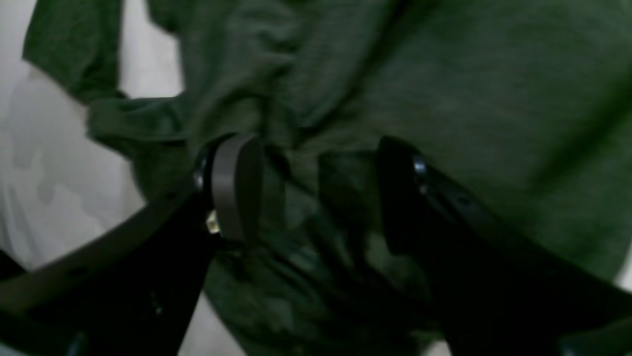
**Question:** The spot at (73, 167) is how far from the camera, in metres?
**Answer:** 0.254 metres.

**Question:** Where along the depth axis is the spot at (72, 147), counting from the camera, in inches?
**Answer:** 9.9 inches.

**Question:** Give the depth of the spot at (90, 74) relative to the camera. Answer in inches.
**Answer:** 9.4 inches.

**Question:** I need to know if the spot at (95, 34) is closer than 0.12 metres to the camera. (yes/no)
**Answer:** No.

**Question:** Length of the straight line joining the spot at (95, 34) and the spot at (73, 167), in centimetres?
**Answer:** 12.3 centimetres.

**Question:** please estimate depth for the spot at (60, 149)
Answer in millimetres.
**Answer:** 255 millimetres.

